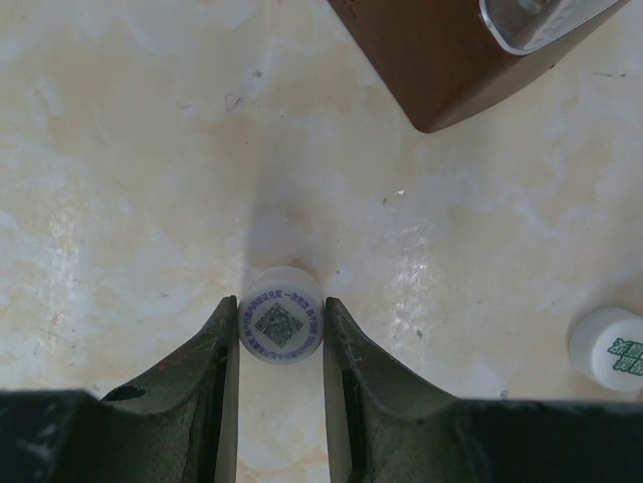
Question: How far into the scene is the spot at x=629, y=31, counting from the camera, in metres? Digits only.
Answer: 0.163

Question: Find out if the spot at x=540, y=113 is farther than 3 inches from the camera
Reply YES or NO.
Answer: YES.

